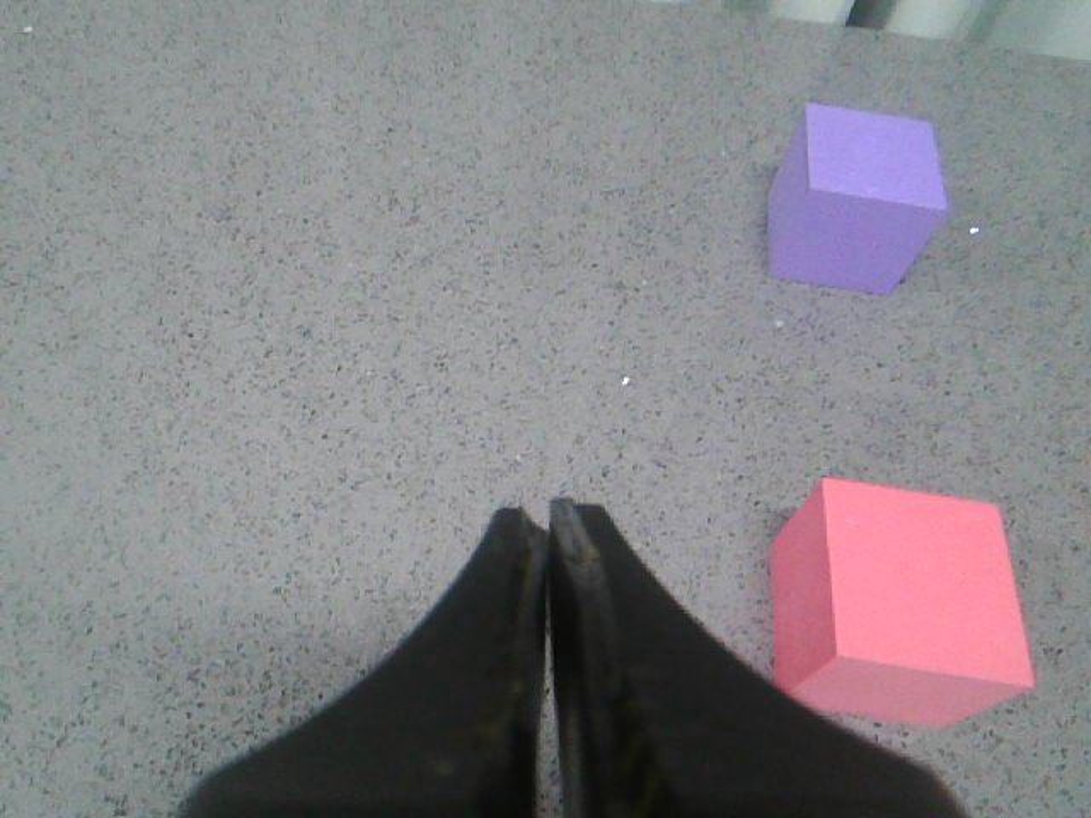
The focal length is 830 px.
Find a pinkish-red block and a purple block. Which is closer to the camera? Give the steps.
Pinkish-red block: at (895, 600), depth ≈ 26.1 cm
Purple block: at (858, 200), depth ≈ 36.9 cm
Comparison: 26.1 < 36.9
Answer: pinkish-red block
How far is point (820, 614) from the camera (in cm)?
26.8
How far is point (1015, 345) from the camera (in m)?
0.404
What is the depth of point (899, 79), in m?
0.516
